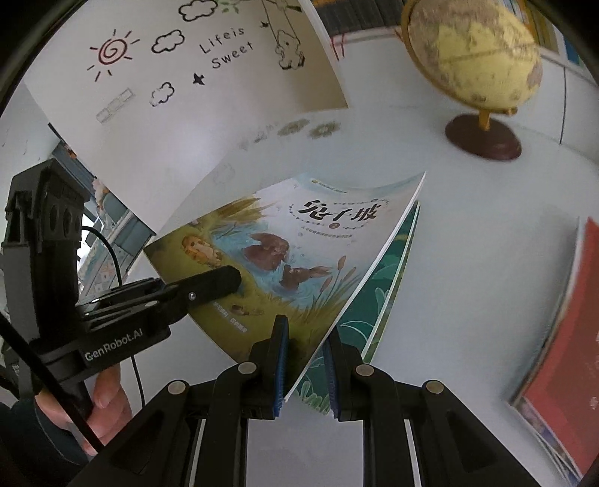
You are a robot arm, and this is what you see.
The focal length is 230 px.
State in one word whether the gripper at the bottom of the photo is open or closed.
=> Open
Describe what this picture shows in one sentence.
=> A black gripper in the foreground and a second, hand-held one marked GenRobot.AI are at an illustrated book on a white table, with a globe behind it and a reddish book or stack at the right edge.
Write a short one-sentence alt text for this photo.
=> Two black grippers handle an illustrated book on a white table near a globe.
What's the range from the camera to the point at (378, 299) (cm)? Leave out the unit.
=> 18.6
